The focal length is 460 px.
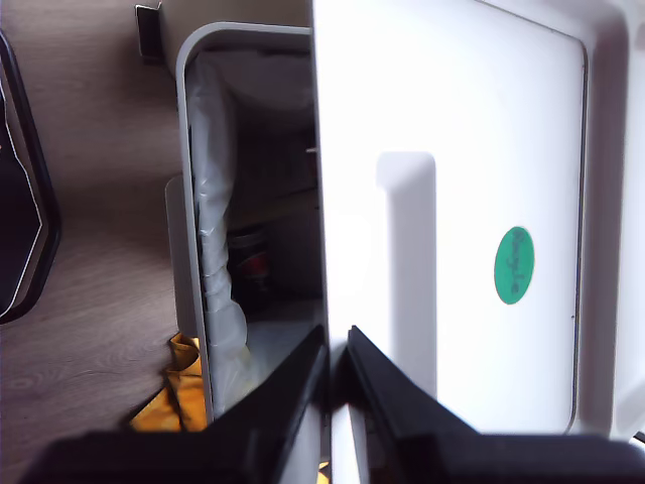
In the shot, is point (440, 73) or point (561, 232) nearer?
point (440, 73)

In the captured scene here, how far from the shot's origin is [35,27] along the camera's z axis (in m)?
0.76

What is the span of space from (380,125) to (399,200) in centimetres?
2.6

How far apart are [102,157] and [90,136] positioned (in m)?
0.04

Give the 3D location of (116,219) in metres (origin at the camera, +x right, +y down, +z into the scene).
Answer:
(-0.389, -0.042, 0.844)

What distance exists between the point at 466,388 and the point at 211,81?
19.8 cm

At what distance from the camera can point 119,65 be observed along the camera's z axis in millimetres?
812

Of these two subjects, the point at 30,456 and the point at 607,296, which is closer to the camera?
the point at 607,296

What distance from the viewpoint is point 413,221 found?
0.16m

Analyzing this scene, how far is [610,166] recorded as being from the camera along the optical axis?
9.60 inches

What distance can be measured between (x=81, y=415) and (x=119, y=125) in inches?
21.55

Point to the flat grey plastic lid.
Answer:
(454,202)

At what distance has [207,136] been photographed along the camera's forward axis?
0.801 ft

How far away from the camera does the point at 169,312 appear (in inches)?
35.62

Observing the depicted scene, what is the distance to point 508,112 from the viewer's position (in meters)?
0.20

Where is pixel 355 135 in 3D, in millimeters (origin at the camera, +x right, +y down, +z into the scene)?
(8, -33, 141)

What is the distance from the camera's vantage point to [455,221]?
18.0cm
